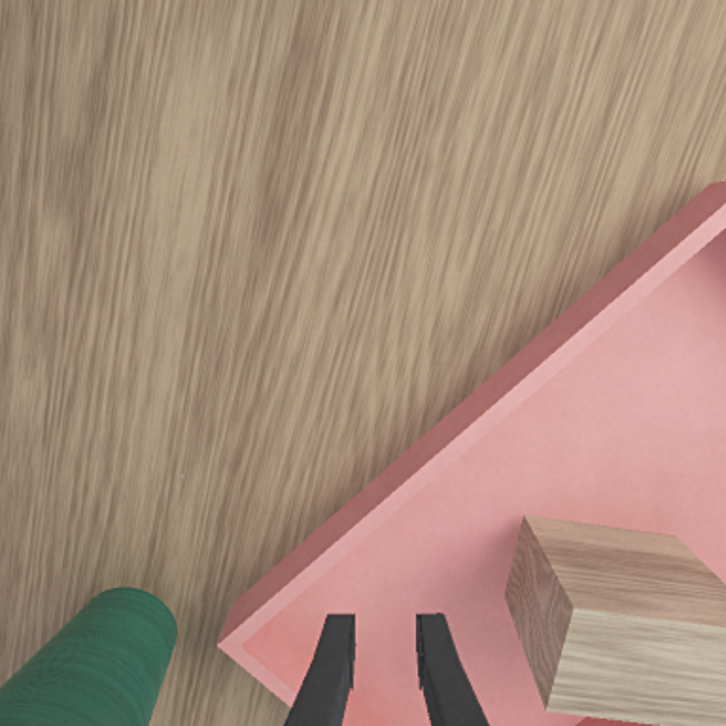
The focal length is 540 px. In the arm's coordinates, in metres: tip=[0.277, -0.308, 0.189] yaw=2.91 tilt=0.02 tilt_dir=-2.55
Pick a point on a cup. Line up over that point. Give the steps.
Cup: at (91, 668)
Going straight down, the gripper lands at: (381, 462)
Error right in the picture ~ -0.119 m
Error up in the picture ~ -0.063 m
Picture right, in the arm's axes = (cos(yaw), sin(yaw)) = (cos(2.91), sin(2.91)) = (-0.973, 0.230)
Picture up, in the arm's axes = (-sin(yaw), cos(yaw)) = (-0.230, -0.973)
Move = error right * picture right + error up * picture up = -0.119 * (-0.973, 0.230) + (-0.063) * (-0.230, -0.973) = (0.130, 0.034) m
Target = tip + move = (0.277, -0.308) + (0.130, 0.034) = (0.407, -0.274) m
Length of the move = sqrt(0.130**2 + 0.034**2) = 0.134 m
Lined up to begin with (within 0.02 m)? 0.134 >= 0.02, so no
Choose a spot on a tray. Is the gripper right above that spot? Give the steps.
Tray: at (611, 441)
Going straight down, the gripper lands at: (381, 462)
Error right in the picture ~ 0.111 m
Error up in the picture ~ 0.011 m
Picture right, in the arm's axes = (cos(yaw), sin(yaw)) = (cos(2.91), sin(2.91)) = (-0.973, 0.230)
Picture up, in the arm's axes = (-sin(yaw), cos(yaw)) = (-0.230, -0.973)
Move = error right * picture right + error up * picture up = 0.111 * (-0.973, 0.230) + 0.011 * (-0.230, -0.973) = (-0.111, 0.015) m
Target = tip + move = (0.277, -0.308) + (-0.111, 0.015) = (0.166, -0.293) m
Length of the move = sqrt((-0.111)**2 + 0.015**2) = 0.112 m
Lined up (within 0.02 m)? 0.112 >= 0.02, so no
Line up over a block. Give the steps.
Block: at (632, 626)
Going straight down, the gripper lands at: (381, 462)
Error right in the picture ~ 0.094 m
Error up in the picture ~ -0.035 m
Picture right, in the arm's axes = (cos(yaw), sin(yaw)) = (cos(2.91), sin(2.91)) = (-0.973, 0.230)
Picture up, in the arm's axes = (-sin(yaw), cos(yaw)) = (-0.230, -0.973)
Move = error right * picture right + error up * picture up = 0.094 * (-0.973, 0.230) + (-0.035) * (-0.230, -0.973) = (-0.083, 0.056) m
Target = tip + move = (0.277, -0.308) + (-0.083, 0.056) = (0.194, -0.252) m
Length of the move = sqrt((-0.083)**2 + 0.056**2) = 0.100 m
Lined up to begin with (within 0.02 m)? 0.100 >= 0.02, so no
